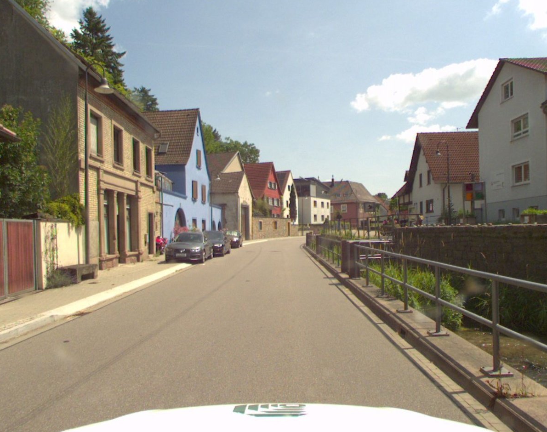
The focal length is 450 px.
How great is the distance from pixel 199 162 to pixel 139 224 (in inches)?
694

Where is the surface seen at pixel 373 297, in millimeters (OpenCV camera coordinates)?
(2124, 1755, 9613)

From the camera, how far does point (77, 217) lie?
1472 cm

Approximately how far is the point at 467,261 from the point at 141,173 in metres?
16.5

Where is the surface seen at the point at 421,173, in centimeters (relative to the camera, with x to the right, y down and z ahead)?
(1436, -403, 4417)

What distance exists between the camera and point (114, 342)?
20.9 feet

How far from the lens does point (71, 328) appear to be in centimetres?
719

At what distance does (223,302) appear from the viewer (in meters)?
9.88

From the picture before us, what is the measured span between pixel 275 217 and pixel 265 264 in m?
43.6

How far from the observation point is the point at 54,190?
584 inches

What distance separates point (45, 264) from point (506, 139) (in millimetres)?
26741

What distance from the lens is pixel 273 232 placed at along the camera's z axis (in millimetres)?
63440

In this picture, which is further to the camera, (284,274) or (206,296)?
(284,274)

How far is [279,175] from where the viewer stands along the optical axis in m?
78.4

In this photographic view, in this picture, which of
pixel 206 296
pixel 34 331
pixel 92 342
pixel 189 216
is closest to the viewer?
pixel 92 342

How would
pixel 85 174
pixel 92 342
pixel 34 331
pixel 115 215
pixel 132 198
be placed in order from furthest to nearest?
pixel 132 198 > pixel 115 215 > pixel 85 174 > pixel 34 331 > pixel 92 342

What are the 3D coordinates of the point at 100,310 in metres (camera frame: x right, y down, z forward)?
(-3.55, 1.92, 8.94)

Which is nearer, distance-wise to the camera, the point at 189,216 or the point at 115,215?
the point at 115,215

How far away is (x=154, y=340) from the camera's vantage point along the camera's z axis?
252 inches

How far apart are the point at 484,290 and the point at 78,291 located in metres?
10.1

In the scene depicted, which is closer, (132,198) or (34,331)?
(34,331)

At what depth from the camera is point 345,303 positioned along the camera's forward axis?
988 centimetres

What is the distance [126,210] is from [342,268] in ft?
34.5
